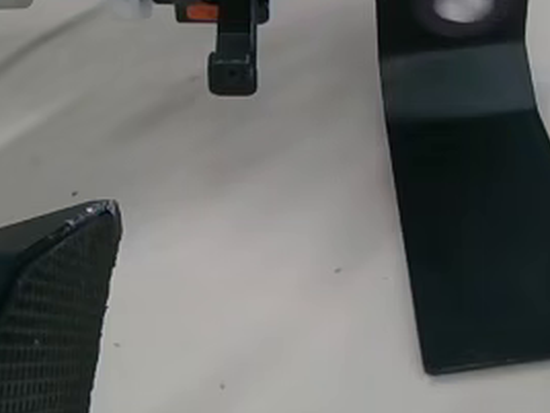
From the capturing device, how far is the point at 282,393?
21.2cm

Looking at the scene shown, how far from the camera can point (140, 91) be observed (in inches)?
11.87

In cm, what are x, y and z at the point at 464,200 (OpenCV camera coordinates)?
(5.8, -0.2, 24.5)

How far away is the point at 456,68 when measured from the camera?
0.905 ft

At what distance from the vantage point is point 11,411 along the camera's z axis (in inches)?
2.83

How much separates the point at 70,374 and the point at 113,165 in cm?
19.5

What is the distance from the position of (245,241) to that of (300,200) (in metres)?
0.022

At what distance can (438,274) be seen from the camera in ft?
0.752

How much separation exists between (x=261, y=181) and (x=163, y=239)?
3.7 centimetres

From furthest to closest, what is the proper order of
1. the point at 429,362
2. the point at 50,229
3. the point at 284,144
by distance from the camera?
the point at 284,144
the point at 429,362
the point at 50,229

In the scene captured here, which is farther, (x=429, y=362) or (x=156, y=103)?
(x=156, y=103)

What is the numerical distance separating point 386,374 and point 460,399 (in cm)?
2.0

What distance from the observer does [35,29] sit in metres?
0.337

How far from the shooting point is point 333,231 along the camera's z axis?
245 mm

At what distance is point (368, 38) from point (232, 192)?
88 mm

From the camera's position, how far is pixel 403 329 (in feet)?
0.721

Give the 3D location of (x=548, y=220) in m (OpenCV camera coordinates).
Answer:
(0.081, 0.004, 0.235)

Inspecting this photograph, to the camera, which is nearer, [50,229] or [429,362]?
[50,229]

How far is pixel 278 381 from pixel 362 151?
0.086 metres

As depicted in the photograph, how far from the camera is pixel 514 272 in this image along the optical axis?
226 millimetres

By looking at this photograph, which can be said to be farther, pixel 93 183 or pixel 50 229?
pixel 93 183

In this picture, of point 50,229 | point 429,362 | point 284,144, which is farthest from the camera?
point 284,144

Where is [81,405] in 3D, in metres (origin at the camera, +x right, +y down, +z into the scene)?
(-0.021, 0.021, 0.090)
